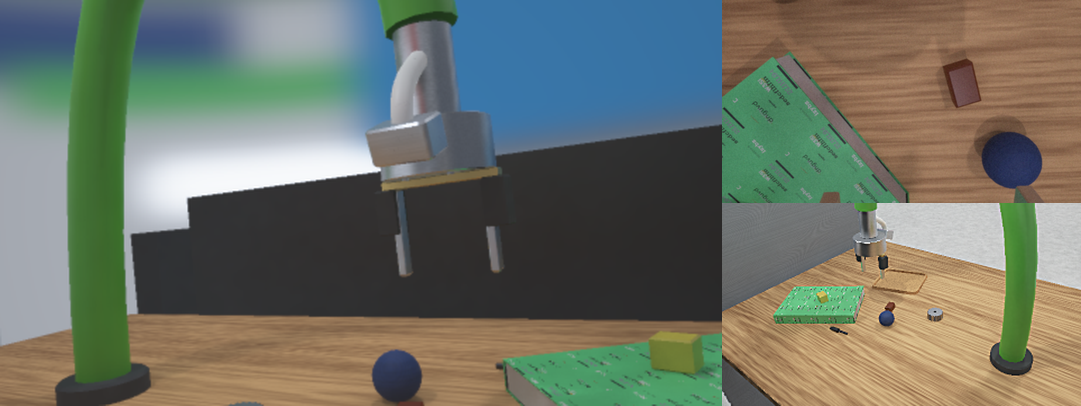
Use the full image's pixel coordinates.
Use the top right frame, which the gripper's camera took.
> How far must you still advance to be level with the block at [962, 83], in inches?
Along the tool axis, the block at [962, 83] sits beyond the tool tip by 3.7 inches.
> Which way and how far, horizontally and vertically, to line the fingers up with the block at [962, 83], in inches?
The end effector points straight at the block at [962, 83] after shifting 1.4 inches right and 0.8 inches up.
> Which way is the ball at [1011, 160] from the gripper, left or right?
Relative to the end effector, the ball at [1011, 160] falls on the right.
